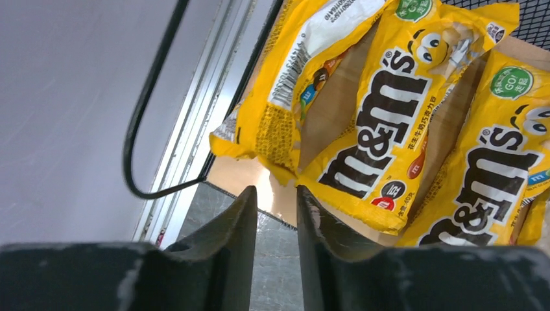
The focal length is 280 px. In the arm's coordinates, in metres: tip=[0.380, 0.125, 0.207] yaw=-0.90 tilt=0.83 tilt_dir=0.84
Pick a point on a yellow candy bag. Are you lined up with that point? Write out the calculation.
Yellow candy bag: pixel (434, 35)
Going straight down, the gripper lands at: (284, 182)
Offset right in the image ≈ 0.076 m
Offset up in the image ≈ 0.075 m
Image right, in the arm's axes = (cos(yaw), sin(yaw)) = (cos(-0.90), sin(-0.90)) = (0.622, -0.783)
Image up, in the arm's axes = (-sin(yaw), cos(yaw)) = (0.783, 0.622)
Move = offset right * image right + offset up * image up = 0.076 * (0.622, -0.783) + 0.075 * (0.783, 0.622) = (0.106, -0.013) m
Goal = tip + move = (0.380, 0.125) + (0.106, -0.013) = (0.486, 0.112) m
Distance to move = sqrt(0.106^2 + (-0.013)^2) = 0.107 m
Lined up (within 0.02 m)? 0.107 >= 0.02, so no
